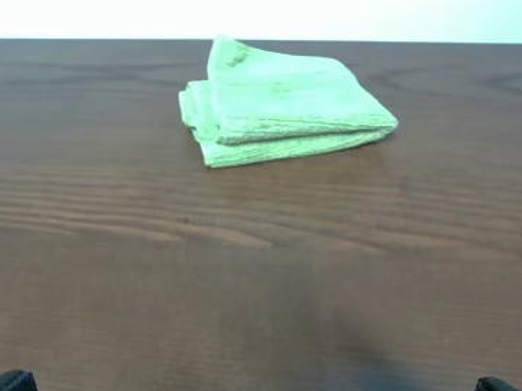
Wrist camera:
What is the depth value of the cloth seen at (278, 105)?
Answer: Around 14.9 inches
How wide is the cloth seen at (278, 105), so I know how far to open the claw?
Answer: Around 6.0 inches
